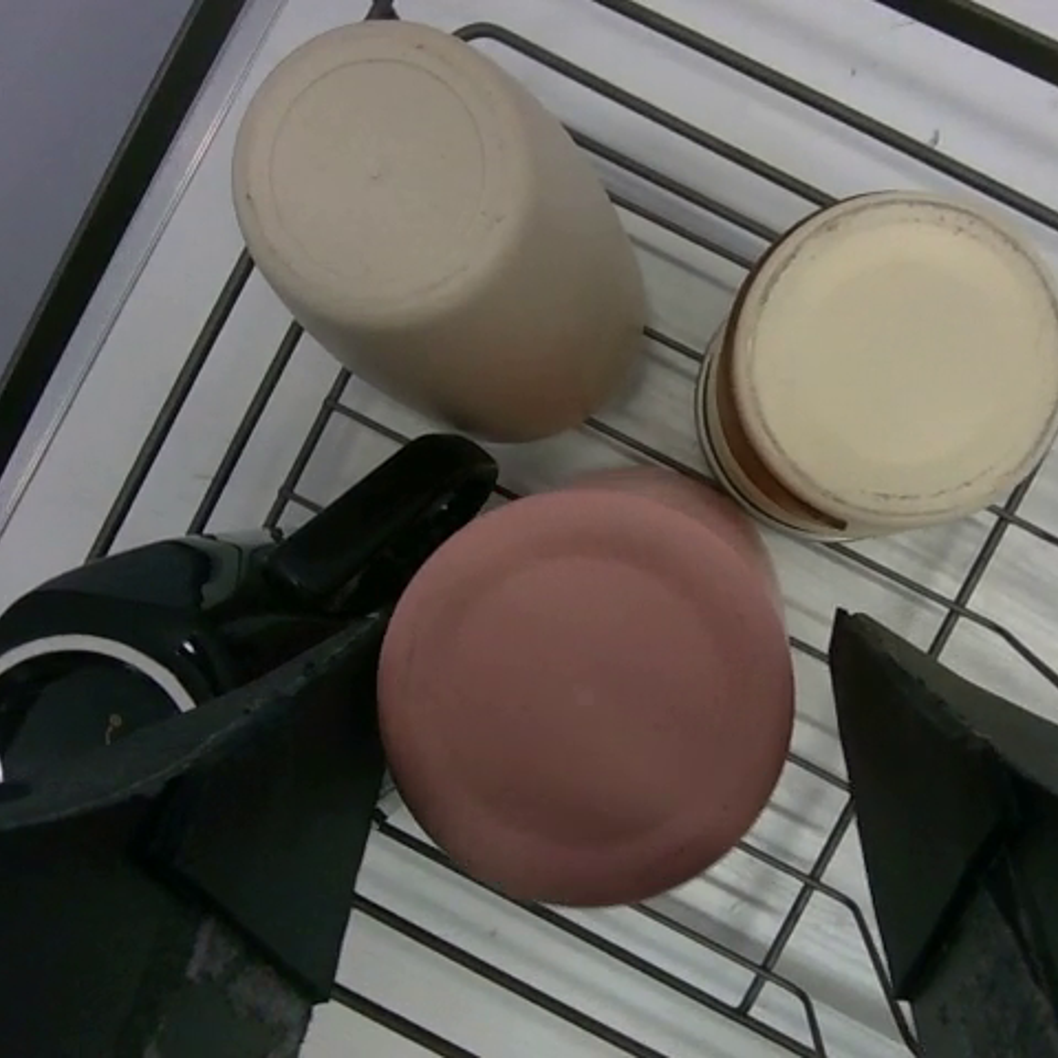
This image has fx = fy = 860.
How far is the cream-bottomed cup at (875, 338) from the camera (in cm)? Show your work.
Physical size: about 6.2 cm
Endpoints: (847, 201), (915, 525)
Apparent size = sqrt((915 - 847)^2 + (525 - 201)^2) = 331 px
Distance = focal length * physical size / apparent size = 860 * 6.2 / 331 = 16.1 cm
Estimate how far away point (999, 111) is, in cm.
26.6
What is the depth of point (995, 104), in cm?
26.6
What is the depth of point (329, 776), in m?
0.128
